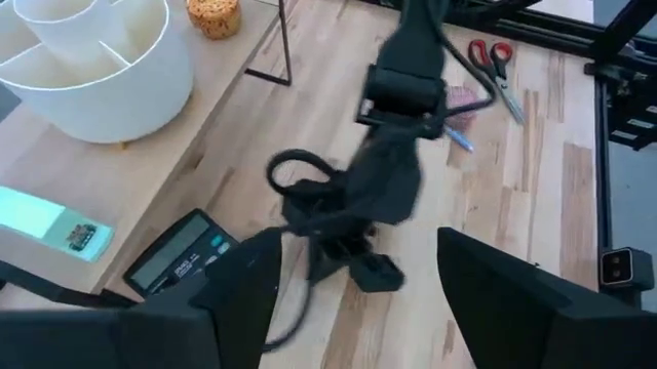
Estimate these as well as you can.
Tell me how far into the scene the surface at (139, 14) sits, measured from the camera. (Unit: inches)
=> approximately 11.9 in
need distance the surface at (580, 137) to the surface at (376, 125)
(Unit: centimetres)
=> approximately 45.4 cm
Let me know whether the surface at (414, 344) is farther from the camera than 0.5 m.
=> no
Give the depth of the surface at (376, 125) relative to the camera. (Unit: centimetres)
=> approximately 34.3 cm
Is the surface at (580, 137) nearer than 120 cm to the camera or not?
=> yes
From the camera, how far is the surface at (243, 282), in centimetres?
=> approximately 7.2 cm
